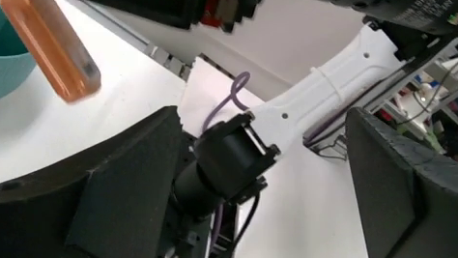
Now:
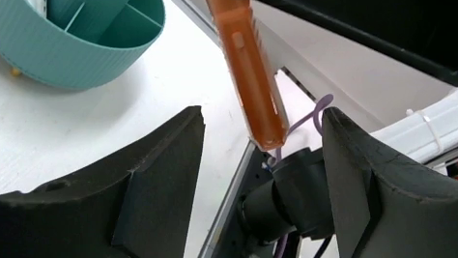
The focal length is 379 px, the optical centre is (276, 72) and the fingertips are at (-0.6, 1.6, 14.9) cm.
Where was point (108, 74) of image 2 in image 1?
[6, 85]
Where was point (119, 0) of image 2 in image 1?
out of view
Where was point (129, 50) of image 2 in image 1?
[21, 57]
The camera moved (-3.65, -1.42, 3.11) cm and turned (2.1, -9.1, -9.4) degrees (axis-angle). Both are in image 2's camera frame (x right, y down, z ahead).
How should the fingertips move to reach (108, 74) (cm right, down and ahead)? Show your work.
In image 1: (6, 85)
Lens distortion: small, but there's too little parallax to triangulate reliably
Depth by eye ≈ 36.1 cm
Right of the camera = (x - centre x) * depth / focal length = (108 - 276) * 36.1 / 379 = -16.0 cm
Down from the camera = (y - centre y) * depth / focal length = (74 - 72) * 36.1 / 379 = 0.2 cm
Offset = (right, down, depth) - fingertips = (-16.0, 0.2, 36.1) - (-0.6, 1.6, 14.9) = (-15.4, -1.4, 21.2) cm
Would the fingertips close on that exact spot? no
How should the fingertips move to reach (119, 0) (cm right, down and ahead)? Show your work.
In image 1: out of view, so can't triangulate
Depth by eye ≈ 33.8 cm
Right of the camera = (x - centre x) * depth / focal length = (119 - 276) * 33.8 / 379 = -14.0 cm
Down from the camera = (y - centre y) * depth / focal length = (0 - 72) * 33.8 / 379 = -6.4 cm
Offset = (right, down, depth) - fingertips = (-14.0, -6.4, 33.8) - (-0.6, 1.6, 14.9) = (-13.4, -8.0, 18.9) cm
Would the fingertips close on that exact spot? no
